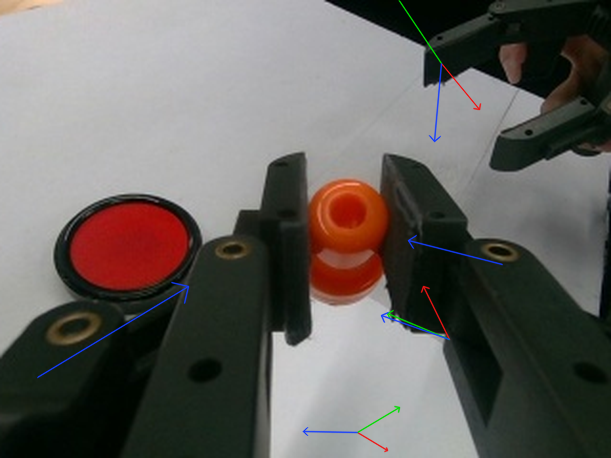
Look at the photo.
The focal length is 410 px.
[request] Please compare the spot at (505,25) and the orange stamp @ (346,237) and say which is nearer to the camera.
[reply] The orange stamp @ (346,237)
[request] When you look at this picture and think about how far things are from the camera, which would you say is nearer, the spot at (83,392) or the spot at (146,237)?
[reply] The spot at (83,392)
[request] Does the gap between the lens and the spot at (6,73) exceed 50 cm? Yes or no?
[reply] No
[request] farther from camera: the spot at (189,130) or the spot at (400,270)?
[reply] The spot at (189,130)
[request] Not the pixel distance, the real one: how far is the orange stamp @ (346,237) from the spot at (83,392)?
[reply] Roughly 6.3 cm
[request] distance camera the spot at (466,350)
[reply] Roughly 7.7 cm
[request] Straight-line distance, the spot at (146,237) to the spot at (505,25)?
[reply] Roughly 20.8 cm
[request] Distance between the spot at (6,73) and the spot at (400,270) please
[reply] Roughly 33.1 cm
